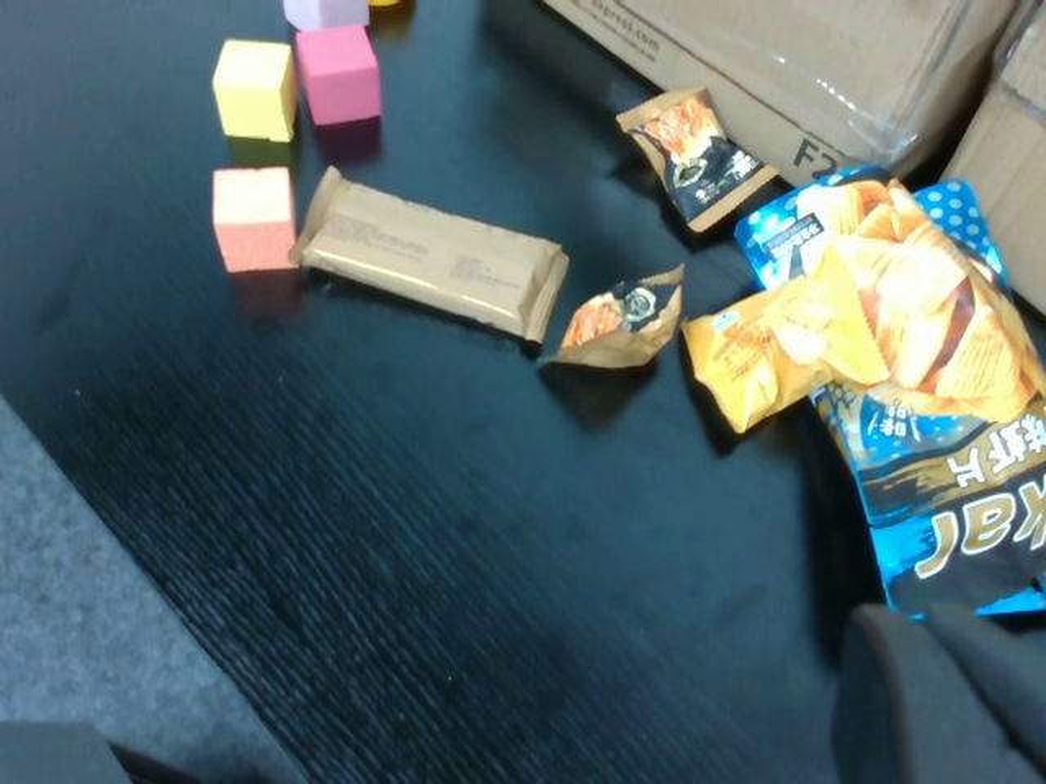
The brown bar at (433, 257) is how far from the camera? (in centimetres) around 50 centimetres
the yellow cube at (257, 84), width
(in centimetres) around 5 centimetres
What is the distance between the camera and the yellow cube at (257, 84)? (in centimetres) around 53 centimetres
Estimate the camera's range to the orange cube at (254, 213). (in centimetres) around 48 centimetres
